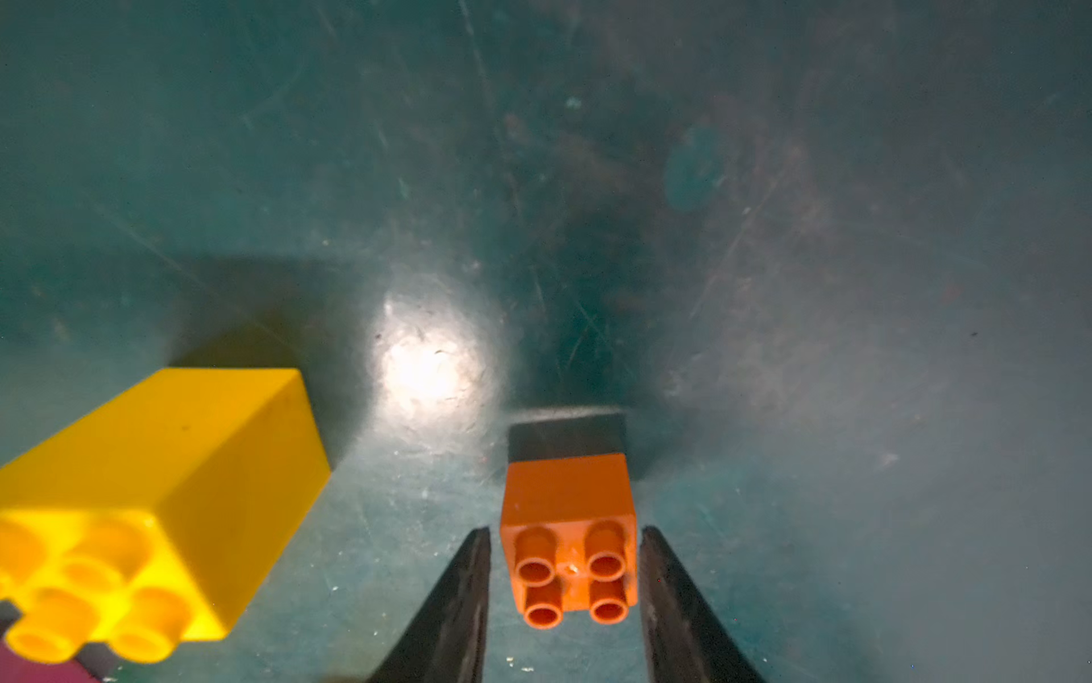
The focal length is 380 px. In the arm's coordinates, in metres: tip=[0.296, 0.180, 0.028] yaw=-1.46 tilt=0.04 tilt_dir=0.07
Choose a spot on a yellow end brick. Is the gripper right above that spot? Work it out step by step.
Yellow end brick: at (153, 508)
Spot straight below the gripper: (554, 555)
Offset right in the image ≈ -0.061 m
Offset up in the image ≈ 0.039 m
Image right, in the arm's axes = (cos(yaw), sin(yaw)) = (cos(-1.46), sin(-1.46)) = (0.111, -0.994)
Image up, in the arm's axes = (-sin(yaw), cos(yaw)) = (0.994, 0.111)
Move = offset right × image right + offset up × image up = -0.061 × (0.111, -0.994) + 0.039 × (0.994, 0.111) = (0.032, 0.065) m
New position = tip + move = (0.296, 0.180) + (0.032, 0.065) = (0.328, 0.245) m
Length of the move = √(0.032² + 0.065²) = 0.072 m
Lined up (within 0.02 m)? 0.072 ≥ 0.02, so no
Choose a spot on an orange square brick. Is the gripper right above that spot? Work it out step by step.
Orange square brick: at (566, 515)
Spot straight below the gripper: (554, 555)
Offset right in the image ≈ 0.003 m
Offset up in the image ≈ 0.018 m
Image right, in the arm's axes = (cos(yaw), sin(yaw)) = (cos(-1.46), sin(-1.46)) = (0.111, -0.994)
Image up, in the arm's axes = (-sin(yaw), cos(yaw)) = (0.994, 0.111)
Move = offset right × image right + offset up × image up = 0.003 × (0.111, -0.994) + 0.018 × (0.994, 0.111) = (0.018, -0.001) m
New position = tip + move = (0.296, 0.180) + (0.018, -0.001) = (0.314, 0.179) m
Length of the move = √(0.018² + (-0.001)²) = 0.018 m
Lined up (within 0.02 m)? 0.018 < 0.02, so yes
